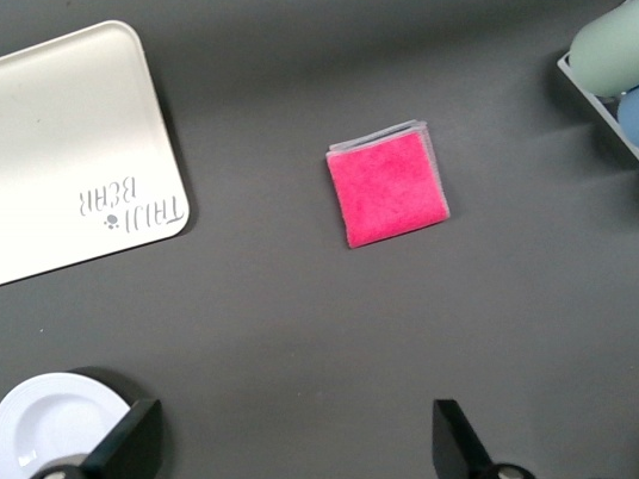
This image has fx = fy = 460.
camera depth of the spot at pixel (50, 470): 11 cm
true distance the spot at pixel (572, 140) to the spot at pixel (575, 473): 41 cm
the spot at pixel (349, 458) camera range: 59 cm
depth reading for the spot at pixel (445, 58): 53 cm
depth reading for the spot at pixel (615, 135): 52 cm
